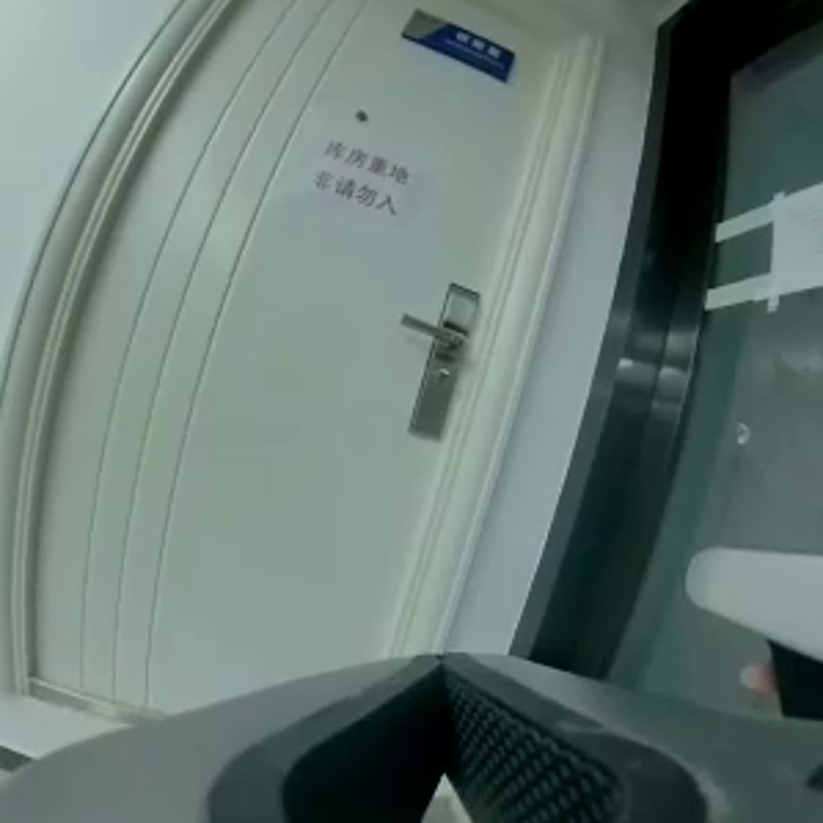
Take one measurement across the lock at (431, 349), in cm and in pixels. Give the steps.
Actual size ≈ 31.1 cm
Edges: (410, 419), (451, 284)
Apparent size = √((451 − 410)² + (419 − 284)²) = 141 px
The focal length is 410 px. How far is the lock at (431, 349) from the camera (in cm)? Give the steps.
Depth = focal length × actual size ÷ apparent size = 410 × 31.1 ÷ 141 = 90.4 cm
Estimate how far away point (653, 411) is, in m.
0.916
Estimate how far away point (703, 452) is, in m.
0.793
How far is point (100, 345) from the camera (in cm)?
68.9
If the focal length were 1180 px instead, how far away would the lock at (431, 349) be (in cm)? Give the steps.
Depth = focal length × actual size ÷ apparent size = 1180 × 31.1 ÷ 141 = 260.3 cm
